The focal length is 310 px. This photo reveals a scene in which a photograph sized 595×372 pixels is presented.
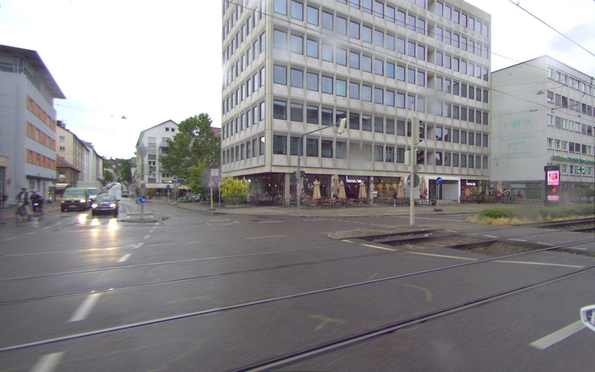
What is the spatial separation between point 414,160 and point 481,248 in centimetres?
533

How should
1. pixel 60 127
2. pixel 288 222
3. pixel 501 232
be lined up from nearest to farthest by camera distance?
pixel 501 232, pixel 288 222, pixel 60 127

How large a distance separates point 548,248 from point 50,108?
2471 inches

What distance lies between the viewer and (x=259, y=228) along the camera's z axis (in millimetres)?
11898

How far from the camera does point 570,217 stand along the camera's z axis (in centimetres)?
1819

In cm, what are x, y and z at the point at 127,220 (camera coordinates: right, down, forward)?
(-850, 155, 1506)

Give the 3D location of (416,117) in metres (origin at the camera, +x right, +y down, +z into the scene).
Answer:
(5.05, -2.93, 13.26)

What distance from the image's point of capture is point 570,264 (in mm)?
5979

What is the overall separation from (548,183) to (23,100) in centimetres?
6210

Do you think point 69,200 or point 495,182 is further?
point 495,182

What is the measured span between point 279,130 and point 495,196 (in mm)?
37545

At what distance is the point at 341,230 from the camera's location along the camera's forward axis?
10.0 m

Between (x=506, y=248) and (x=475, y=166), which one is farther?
(x=475, y=166)

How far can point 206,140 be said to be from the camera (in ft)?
184

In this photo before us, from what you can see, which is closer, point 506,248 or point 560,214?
point 506,248

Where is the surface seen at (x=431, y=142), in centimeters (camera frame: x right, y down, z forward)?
(1789, -592, 4138)

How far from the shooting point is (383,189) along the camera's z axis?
40.5m

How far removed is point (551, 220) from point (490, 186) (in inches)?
1458

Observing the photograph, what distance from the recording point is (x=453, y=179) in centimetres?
3919

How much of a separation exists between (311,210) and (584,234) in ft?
49.3

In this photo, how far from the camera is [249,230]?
11239 mm

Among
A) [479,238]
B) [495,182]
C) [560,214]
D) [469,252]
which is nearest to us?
[469,252]

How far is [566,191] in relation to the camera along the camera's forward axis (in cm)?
4550
